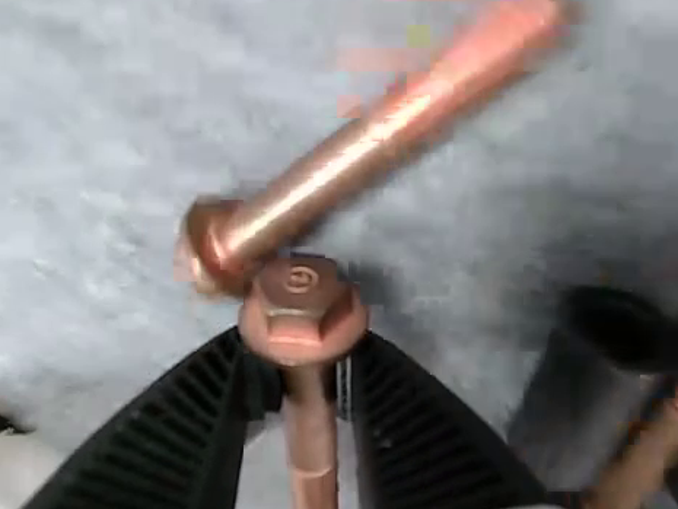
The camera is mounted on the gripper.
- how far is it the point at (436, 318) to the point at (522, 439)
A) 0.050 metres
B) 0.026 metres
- B
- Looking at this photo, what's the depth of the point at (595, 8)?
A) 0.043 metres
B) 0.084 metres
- B
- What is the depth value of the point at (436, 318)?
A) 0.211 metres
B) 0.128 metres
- B
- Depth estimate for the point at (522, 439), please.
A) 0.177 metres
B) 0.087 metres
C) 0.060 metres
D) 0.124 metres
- D
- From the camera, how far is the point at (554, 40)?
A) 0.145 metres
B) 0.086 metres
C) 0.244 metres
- B
